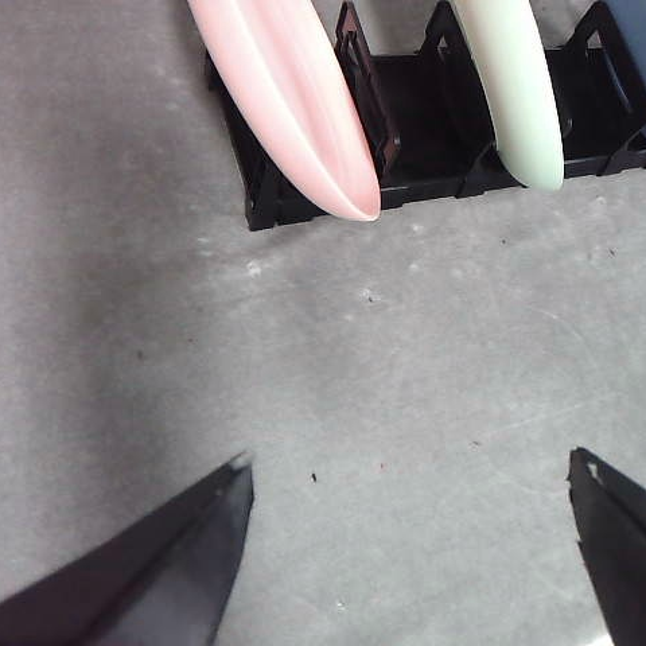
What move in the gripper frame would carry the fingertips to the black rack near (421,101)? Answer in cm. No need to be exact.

Right 1 cm, up 7 cm, forward 39 cm

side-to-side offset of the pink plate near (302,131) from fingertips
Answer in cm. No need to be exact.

Left 5 cm

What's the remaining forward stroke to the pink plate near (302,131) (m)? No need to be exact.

0.19 m

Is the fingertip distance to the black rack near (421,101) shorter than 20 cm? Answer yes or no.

No

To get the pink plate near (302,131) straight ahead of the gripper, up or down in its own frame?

Up

